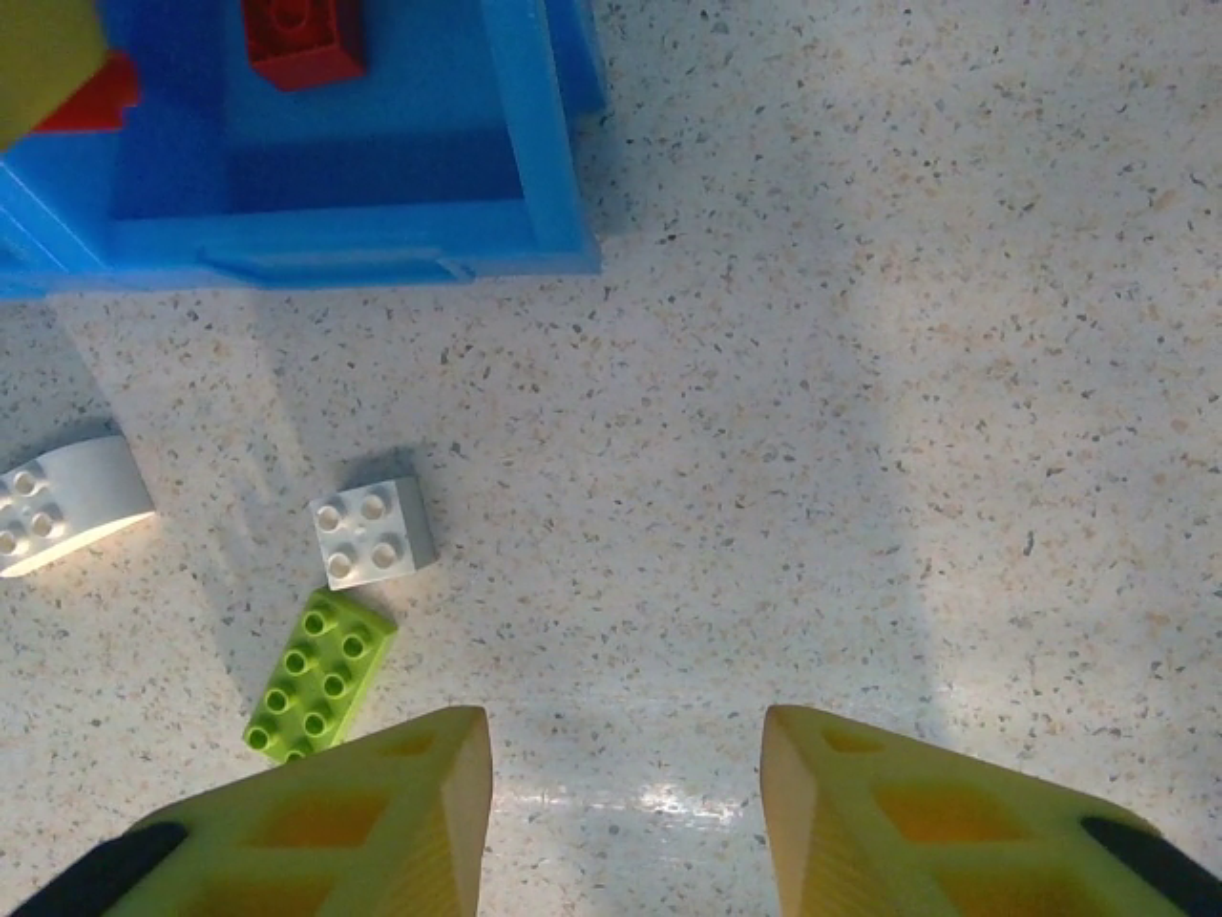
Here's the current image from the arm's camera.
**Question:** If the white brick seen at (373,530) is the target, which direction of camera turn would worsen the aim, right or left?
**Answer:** right

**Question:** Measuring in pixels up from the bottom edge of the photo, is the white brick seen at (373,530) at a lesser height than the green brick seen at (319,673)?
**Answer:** no

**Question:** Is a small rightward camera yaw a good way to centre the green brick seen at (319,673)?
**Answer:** no

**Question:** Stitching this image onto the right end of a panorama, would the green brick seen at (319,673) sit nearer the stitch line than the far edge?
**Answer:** yes

